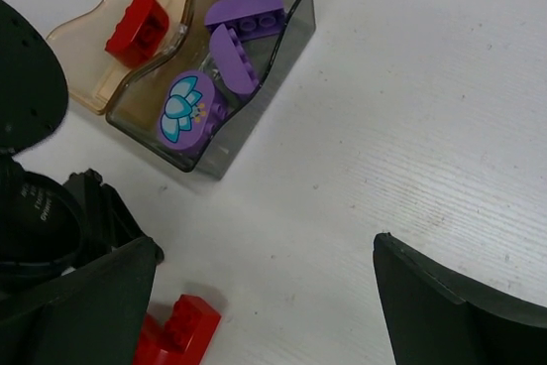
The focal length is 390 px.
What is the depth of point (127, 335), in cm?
12.0
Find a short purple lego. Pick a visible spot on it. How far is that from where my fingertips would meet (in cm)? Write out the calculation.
Where the fingertips would meet: at (263, 244), depth: about 14.9 cm
Short purple lego: at (254, 14), depth: about 29.8 cm
Forward = object depth - fingertip depth = 29.8 - 14.9 = 14.9 cm
Right of the fingertips: about -1.3 cm
Down from the fingertips: about -15.6 cm
Straight-line distance = sqrt(forward^2 + right^2 + down^2) = sqrt(14.9^2 + (-1.3)^2 + (-15.6)^2) = 21.6 cm
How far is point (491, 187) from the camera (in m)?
0.281
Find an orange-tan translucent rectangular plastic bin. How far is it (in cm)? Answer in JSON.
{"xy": [91, 81], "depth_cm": 34.8}
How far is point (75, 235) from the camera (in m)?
0.206
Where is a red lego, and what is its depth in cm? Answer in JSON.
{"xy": [170, 351], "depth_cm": 27.2}
